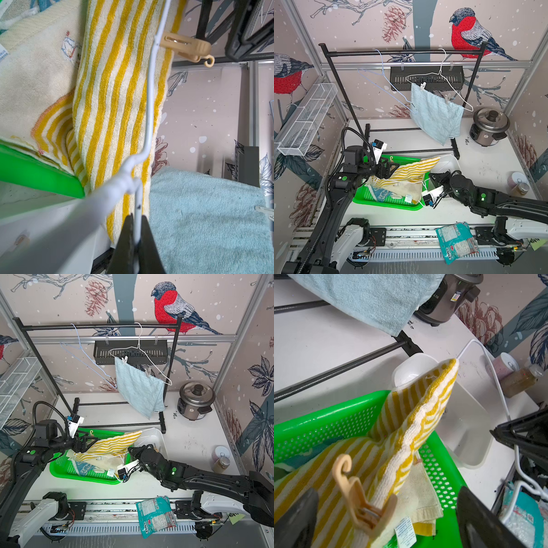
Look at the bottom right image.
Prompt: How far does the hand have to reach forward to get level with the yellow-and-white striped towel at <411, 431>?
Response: It's 8.0 cm.

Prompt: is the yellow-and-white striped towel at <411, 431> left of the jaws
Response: No.

